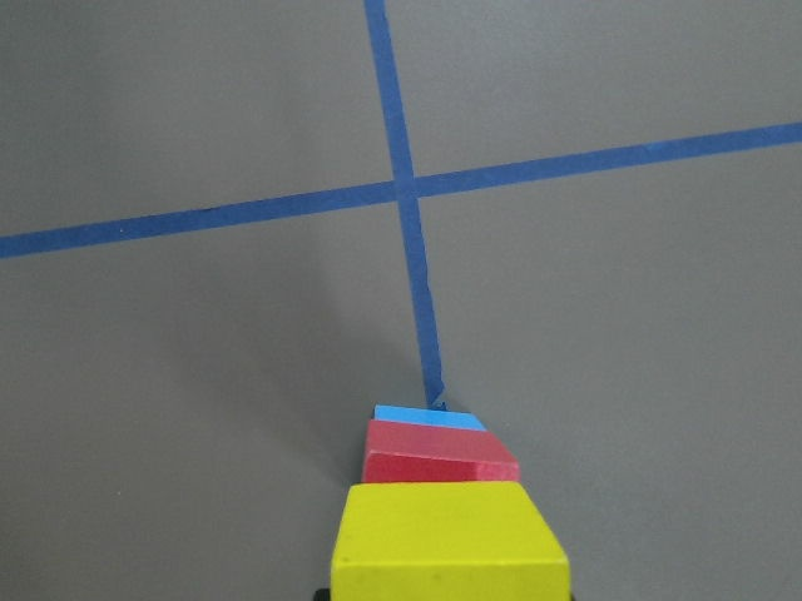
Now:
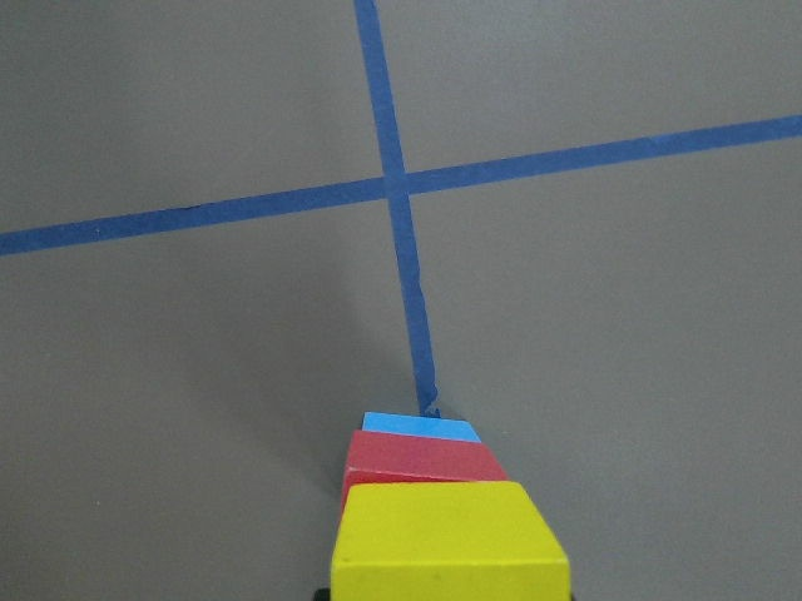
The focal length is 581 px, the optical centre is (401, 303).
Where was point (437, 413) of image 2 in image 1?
[444, 407]
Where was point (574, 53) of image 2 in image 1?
[574, 64]
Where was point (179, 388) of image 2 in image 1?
[197, 382]
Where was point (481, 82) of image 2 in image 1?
[486, 91]
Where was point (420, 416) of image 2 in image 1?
[427, 409]
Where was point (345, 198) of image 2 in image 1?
[356, 201]
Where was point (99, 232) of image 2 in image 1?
[121, 232]
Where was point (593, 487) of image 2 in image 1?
[592, 477]
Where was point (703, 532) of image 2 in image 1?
[697, 520]
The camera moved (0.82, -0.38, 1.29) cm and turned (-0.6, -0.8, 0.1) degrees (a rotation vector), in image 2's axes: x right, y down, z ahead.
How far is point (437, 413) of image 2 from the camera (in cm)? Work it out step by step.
Same point in image 1: (444, 407)
Lens distortion: small
Corrected for the turn = (444, 407) rotated by (0.6, 0.8, -0.1) degrees = (452, 401)
Disparity in x = 452 - 437 = 15 px
Pixels from centre = 452 - 401 = 51 px
Depth = (focal length * move right - pixels from centre * move ahead) / disparity = (581 * 0.82 - 51 * 1.29) / 15 = (476.42 - 65.79) / 15 = 410.63 / 15 = 27.4 cm
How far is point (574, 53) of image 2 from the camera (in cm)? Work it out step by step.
Same point in image 1: (574, 64)
Lens distortion: small
Corrected for the turn = (574, 64) rotated by (0.6, 0.8, -0.1) degrees = (583, 56)
Disparity in x = 583 - 574 = 9 px, too small to triangulate
Depth ≈ 27.0 cm
